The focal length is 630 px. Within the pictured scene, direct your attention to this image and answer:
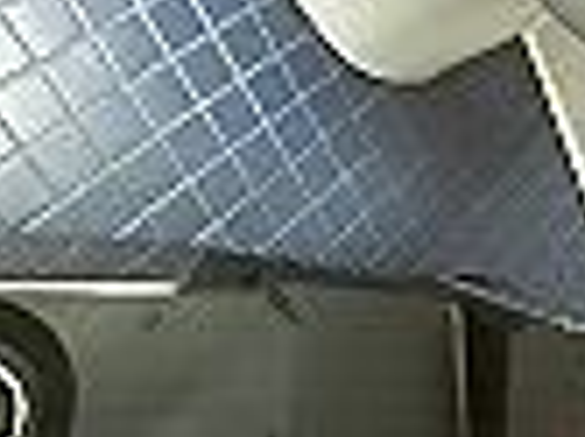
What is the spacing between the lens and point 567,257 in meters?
0.937

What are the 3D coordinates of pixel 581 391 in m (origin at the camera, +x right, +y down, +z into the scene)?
(0.240, 0.143, 0.503)

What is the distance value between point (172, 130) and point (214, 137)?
43 mm

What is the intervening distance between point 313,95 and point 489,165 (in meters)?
0.291

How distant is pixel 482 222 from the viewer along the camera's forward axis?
83.7 centimetres

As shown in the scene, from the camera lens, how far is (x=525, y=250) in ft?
2.903

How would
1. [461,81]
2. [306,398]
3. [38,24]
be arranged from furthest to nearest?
[461,81] → [38,24] → [306,398]

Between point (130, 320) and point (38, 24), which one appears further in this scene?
point (38, 24)

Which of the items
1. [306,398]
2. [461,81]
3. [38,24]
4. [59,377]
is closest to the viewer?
[59,377]

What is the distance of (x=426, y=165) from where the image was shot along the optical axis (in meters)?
0.783

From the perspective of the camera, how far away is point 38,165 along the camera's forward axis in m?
0.563

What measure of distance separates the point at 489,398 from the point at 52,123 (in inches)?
17.03

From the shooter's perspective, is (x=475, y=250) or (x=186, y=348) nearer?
(x=186, y=348)

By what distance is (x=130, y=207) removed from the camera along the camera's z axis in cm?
60.0

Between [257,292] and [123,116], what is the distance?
11.91 inches

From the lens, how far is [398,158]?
0.760m

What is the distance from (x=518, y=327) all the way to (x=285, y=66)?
36.8 centimetres

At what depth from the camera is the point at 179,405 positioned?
329 millimetres

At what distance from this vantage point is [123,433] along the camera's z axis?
1.024 ft

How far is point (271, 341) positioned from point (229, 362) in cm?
2.9

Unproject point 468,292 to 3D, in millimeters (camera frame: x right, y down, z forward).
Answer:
(151, 64, 530)

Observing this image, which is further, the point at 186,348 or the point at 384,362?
the point at 384,362

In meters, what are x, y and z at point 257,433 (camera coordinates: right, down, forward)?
(-0.019, 0.119, 0.350)
